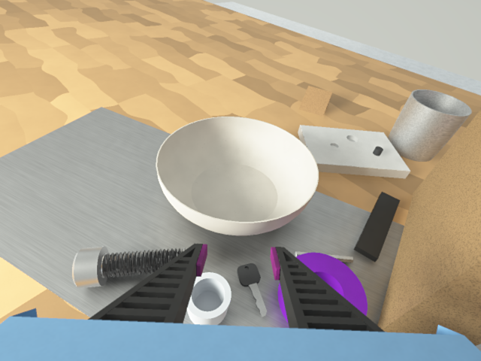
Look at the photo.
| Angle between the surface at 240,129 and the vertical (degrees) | 15 degrees |
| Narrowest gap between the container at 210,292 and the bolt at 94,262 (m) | 0.015 m |
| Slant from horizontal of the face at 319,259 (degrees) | 0 degrees |
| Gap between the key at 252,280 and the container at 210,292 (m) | 0.017 m |
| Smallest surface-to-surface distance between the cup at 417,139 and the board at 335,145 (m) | 0.007 m |
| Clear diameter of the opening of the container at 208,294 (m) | 0.025 m |
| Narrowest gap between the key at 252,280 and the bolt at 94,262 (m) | 0.046 m |
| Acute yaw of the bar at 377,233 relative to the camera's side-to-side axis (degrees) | 54 degrees |
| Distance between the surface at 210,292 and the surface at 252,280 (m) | 0.038 m |
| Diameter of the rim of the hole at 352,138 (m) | 0.018 m |
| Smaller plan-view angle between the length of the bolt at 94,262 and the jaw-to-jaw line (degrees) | 11 degrees |
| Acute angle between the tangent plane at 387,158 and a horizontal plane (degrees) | 0 degrees |
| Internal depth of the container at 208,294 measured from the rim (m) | 0.022 m |
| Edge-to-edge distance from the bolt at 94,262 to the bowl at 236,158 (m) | 0.022 m |
